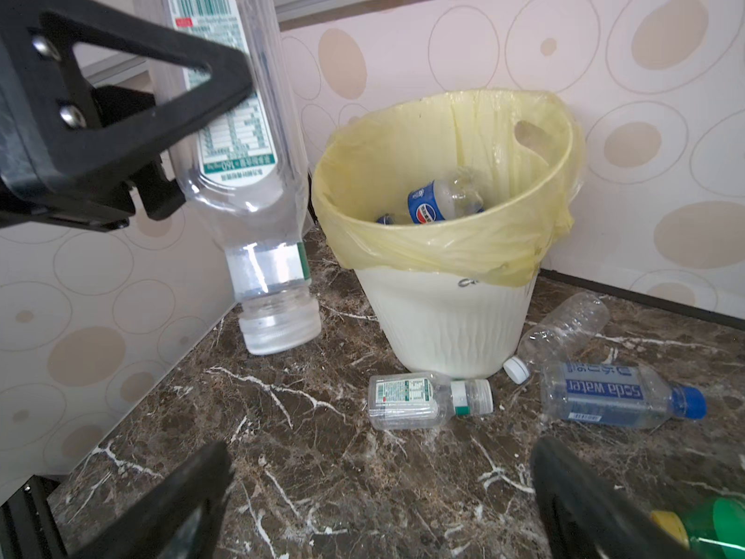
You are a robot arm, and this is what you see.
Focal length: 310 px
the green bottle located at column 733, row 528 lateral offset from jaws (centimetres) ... right: 31.4
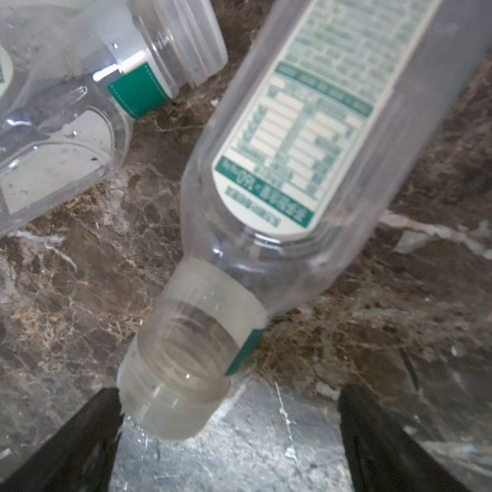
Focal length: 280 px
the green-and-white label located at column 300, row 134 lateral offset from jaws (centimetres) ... right: 1.9
